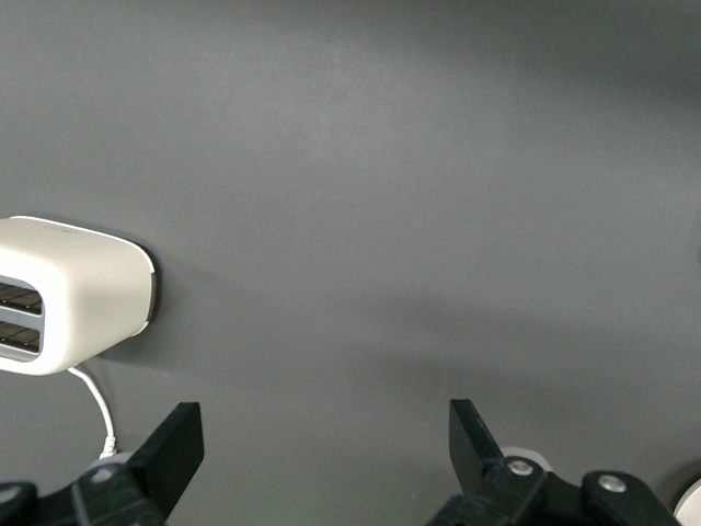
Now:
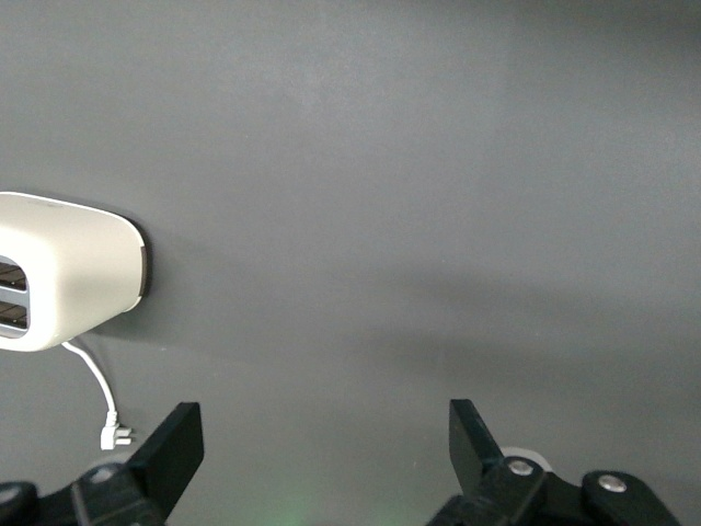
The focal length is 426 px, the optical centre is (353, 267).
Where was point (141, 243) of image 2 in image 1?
[152, 269]
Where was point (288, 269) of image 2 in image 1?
[295, 298]
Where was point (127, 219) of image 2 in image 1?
[139, 245]
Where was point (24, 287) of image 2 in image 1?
[39, 311]
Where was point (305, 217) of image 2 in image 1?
[313, 249]
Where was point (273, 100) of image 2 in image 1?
[287, 137]
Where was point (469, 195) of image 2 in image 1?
[472, 232]
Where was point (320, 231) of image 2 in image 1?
[327, 263]
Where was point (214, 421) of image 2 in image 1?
[213, 449]
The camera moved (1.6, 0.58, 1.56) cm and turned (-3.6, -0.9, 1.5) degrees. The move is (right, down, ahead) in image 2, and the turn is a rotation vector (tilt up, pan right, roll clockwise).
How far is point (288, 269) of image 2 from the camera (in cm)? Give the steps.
In image 1: (295, 298)
Lens distortion: small
Corrected for the turn = (295, 298) rotated by (3.6, 0.9, -1.5) degrees = (302, 273)
Disparity in x = 302 - 288 = 14 px
Pixels from centre = 302 - 353 = -51 px
Depth = (focal length × move right - pixels from centre × move ahead) / disparity = (426 × 1.6 - (-51) × 1.56) / 14 = (681.6 - (-79.56)) / 14 = 761.16 / 14 = 54.4 cm
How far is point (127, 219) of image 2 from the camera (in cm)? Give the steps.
In image 1: (139, 245)
Lens distortion: small
Corrected for the turn = (139, 245) rotated by (3.6, 0.9, -1.5) degrees = (145, 224)
Disparity in x = 145 - 127 = 18 px
Pixels from centre = 145 - 353 = -208 px
Depth = (focal length × move right - pixels from centre × move ahead) / disparity = (426 × 1.6 - (-208) × 1.56) / 18 = (681.6 - (-324.48)) / 18 = 1006.08 / 18 = 55.9 cm
